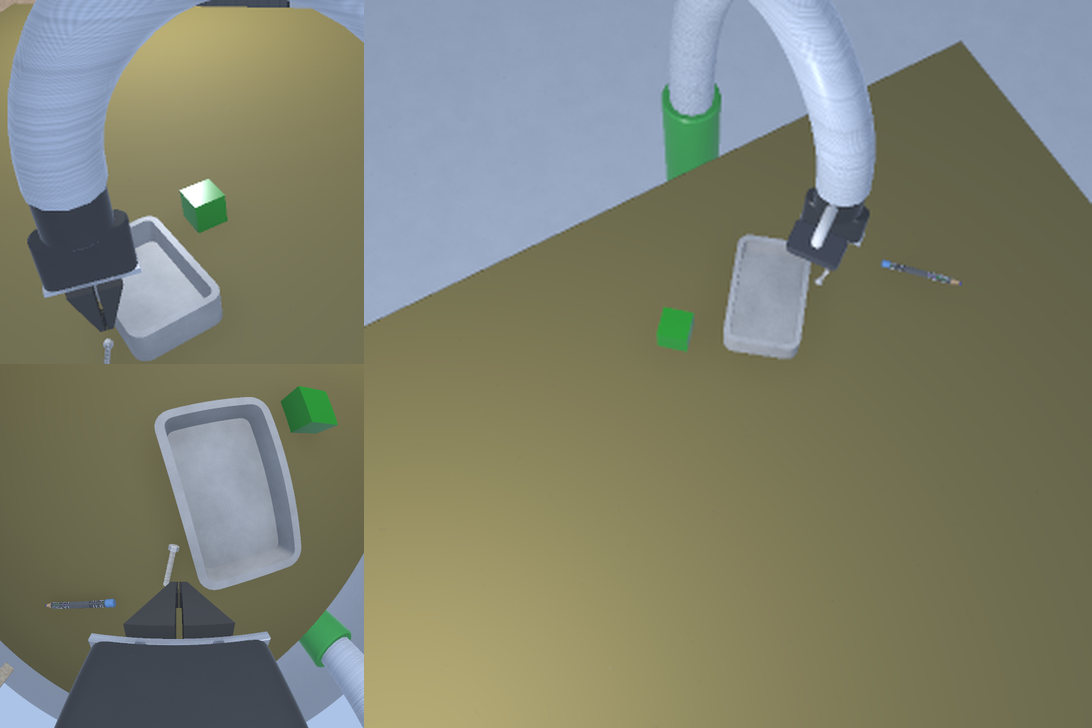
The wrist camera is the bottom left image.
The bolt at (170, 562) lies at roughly 187 millimetres from the camera.
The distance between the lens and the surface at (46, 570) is 197 millimetres.
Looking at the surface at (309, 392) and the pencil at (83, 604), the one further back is the pencil at (83, 604).
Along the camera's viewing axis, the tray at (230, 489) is 173 millimetres out.
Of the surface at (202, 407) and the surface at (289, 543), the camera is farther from the surface at (289, 543).
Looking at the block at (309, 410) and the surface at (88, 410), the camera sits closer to the block at (309, 410).
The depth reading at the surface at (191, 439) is 161 millimetres.
